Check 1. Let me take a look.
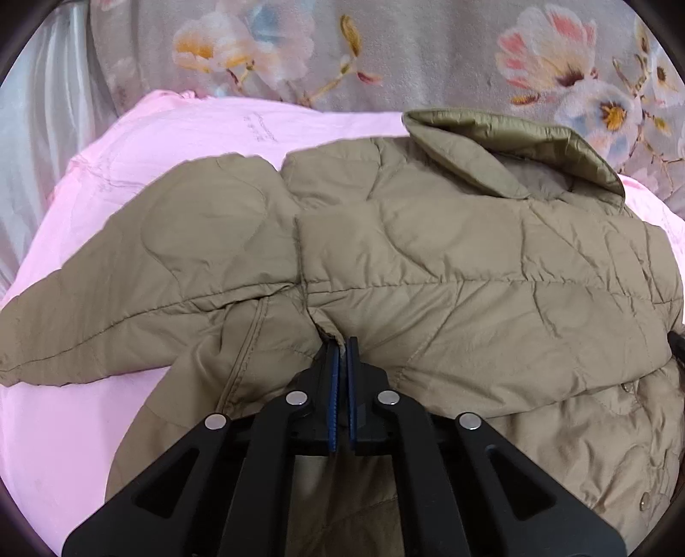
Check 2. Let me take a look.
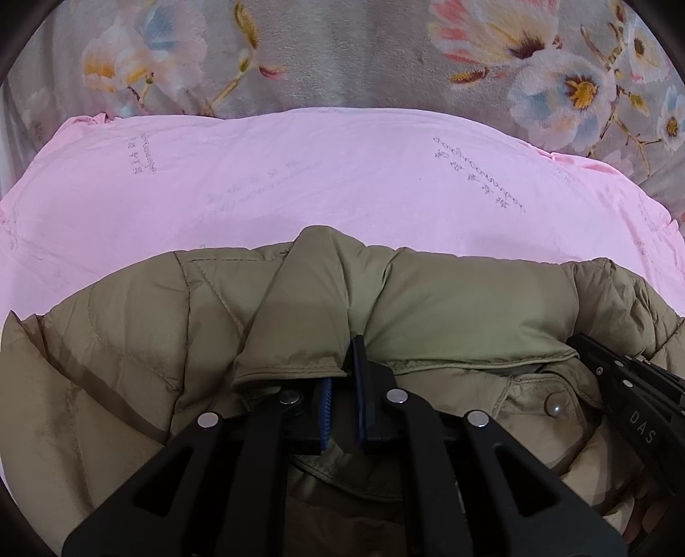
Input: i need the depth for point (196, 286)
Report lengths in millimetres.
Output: Looks like 113 mm.
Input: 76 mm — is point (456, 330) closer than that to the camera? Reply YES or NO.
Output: NO
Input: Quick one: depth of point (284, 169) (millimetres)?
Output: About 205 mm from the camera.
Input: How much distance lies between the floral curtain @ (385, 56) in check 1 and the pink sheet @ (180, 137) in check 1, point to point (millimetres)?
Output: Somewhere around 299 mm.
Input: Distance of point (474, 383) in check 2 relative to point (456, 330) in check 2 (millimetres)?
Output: Roughly 25 mm in a straight line.
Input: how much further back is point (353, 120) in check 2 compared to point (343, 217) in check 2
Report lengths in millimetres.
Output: It's 78 mm deeper.
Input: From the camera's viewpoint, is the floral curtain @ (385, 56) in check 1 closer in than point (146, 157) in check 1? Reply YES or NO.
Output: NO
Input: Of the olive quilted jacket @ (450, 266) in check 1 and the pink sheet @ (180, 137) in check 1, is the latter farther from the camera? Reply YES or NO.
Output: YES
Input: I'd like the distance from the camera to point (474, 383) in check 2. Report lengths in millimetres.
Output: 94 mm from the camera.
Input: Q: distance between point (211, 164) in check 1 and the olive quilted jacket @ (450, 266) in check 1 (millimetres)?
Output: 190 mm or so.
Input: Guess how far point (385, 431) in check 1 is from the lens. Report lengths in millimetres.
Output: 64 mm, roughly.
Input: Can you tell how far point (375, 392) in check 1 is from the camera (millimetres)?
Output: Its depth is about 80 mm.
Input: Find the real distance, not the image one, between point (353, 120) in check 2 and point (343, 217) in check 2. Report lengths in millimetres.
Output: I'd say 153 mm.
